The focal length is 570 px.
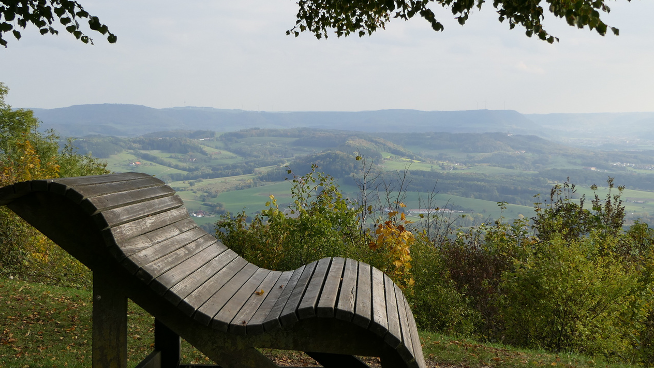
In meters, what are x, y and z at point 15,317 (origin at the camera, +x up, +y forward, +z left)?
(-1.57, 6.50, 3.66)

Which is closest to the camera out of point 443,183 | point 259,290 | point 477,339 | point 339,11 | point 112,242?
point 112,242

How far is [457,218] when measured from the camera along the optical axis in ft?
47.0

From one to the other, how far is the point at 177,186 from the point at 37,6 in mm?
59068

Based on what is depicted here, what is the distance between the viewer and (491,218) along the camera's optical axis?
15.8m

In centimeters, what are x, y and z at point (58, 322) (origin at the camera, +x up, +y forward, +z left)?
(-162, 651, 316)

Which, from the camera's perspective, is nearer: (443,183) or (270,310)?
(270,310)

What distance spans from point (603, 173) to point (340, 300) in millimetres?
79270

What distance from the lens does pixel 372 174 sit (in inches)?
673

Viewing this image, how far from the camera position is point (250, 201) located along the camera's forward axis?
157 feet

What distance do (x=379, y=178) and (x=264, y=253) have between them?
3382 millimetres

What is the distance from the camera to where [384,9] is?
676cm

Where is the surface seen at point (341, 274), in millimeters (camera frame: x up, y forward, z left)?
(-588, 3654, -92)

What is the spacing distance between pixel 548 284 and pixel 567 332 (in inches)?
33.5

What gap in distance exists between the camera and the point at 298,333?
2.95 m

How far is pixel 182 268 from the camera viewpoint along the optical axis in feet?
10.4

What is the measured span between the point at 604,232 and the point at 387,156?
49.0 metres

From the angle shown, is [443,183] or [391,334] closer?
[391,334]

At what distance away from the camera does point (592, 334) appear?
8697 mm

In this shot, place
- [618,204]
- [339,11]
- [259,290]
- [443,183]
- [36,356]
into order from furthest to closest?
1. [443,183]
2. [618,204]
3. [339,11]
4. [36,356]
5. [259,290]

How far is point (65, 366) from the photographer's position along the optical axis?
4.57 meters

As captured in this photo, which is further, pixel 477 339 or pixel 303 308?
pixel 477 339

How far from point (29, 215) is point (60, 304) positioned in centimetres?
518
